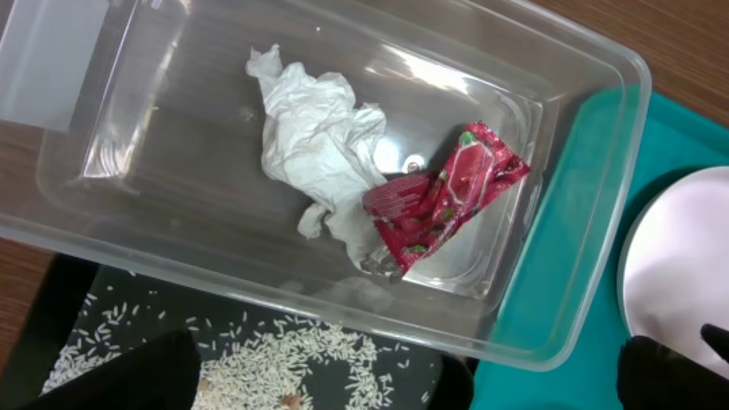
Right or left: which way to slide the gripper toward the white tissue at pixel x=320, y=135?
left
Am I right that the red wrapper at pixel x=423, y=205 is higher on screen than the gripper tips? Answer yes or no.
yes
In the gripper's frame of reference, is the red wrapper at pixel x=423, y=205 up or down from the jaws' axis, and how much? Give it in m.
down: 0.061 metres
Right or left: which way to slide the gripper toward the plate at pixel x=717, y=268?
right
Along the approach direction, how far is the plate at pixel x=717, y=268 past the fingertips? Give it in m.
0.240 metres
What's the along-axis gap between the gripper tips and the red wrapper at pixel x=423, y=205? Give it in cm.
19.0 centimetres
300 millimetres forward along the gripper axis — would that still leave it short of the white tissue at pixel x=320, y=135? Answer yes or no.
no
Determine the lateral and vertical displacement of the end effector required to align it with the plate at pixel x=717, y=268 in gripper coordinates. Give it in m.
right: 0.265 metres and down: 0.148 metres
